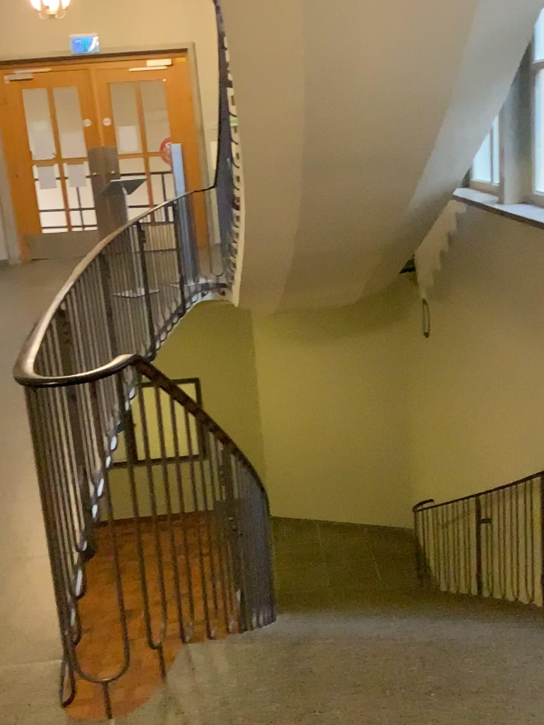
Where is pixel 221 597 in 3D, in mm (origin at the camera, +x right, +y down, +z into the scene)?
(-171, 806, 3003)

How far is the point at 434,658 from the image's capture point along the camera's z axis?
2.37 metres

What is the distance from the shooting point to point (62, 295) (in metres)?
3.69

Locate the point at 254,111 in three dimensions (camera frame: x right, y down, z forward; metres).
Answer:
(-0.09, -1.31, 4.50)

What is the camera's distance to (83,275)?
154 inches

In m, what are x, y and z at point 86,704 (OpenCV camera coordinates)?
(-0.48, 0.89, 2.30)

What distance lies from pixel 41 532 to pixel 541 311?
300 centimetres

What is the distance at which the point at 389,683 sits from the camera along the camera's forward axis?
2294mm

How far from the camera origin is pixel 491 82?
460 cm

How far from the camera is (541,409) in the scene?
4.91 meters

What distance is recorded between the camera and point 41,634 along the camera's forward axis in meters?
2.66

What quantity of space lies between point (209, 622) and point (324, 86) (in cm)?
274

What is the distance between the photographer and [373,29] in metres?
3.92

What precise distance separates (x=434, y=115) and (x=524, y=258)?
96 cm

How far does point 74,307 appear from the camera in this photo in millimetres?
3760
